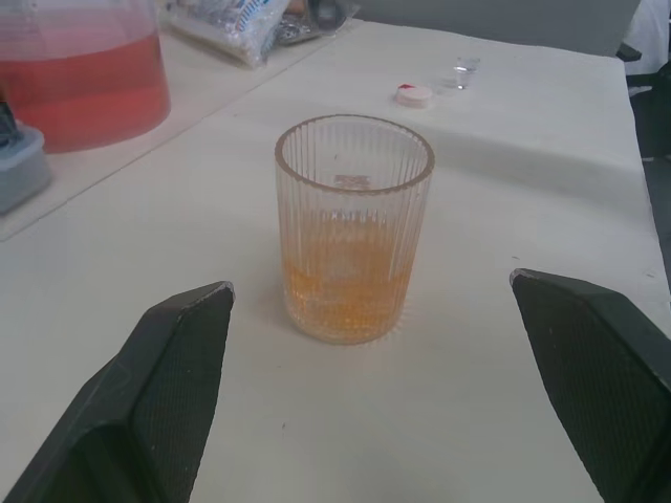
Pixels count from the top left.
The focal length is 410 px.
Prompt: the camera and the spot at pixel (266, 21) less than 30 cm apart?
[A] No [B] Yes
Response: [A]

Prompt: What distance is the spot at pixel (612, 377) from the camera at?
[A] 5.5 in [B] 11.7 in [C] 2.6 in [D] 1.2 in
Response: [C]

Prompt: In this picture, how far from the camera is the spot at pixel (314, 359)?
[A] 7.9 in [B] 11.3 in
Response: [A]

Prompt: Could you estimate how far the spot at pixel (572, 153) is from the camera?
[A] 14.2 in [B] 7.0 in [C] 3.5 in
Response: [A]

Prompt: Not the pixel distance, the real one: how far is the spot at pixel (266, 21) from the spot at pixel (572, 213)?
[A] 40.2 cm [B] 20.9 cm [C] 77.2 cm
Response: [A]

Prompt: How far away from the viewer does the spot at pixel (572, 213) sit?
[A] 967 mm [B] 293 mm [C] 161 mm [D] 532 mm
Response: [B]

